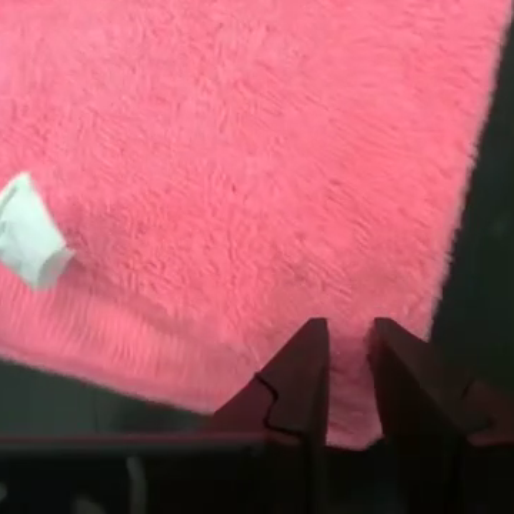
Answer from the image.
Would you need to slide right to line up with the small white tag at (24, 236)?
no
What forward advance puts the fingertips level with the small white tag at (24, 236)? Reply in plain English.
To be level with the small white tag at (24, 236), the gripper must still advance 1.4 cm.
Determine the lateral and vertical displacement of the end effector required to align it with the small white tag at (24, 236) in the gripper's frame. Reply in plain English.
The alignment correction needed for the small white tag at (24, 236) in the gripper frame is 8.2 cm to the left and 2.2 cm up.
